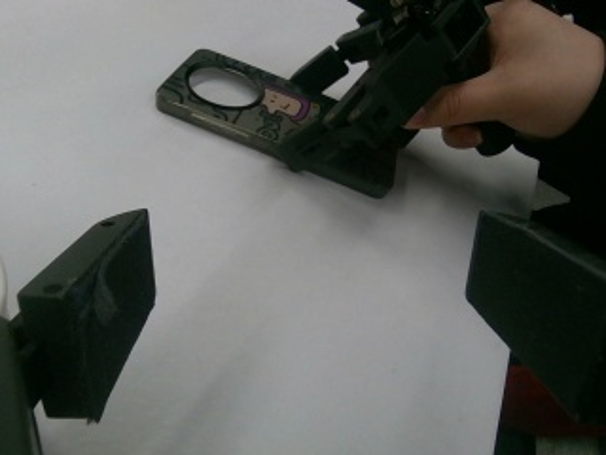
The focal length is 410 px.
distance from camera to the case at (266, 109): 28.2cm
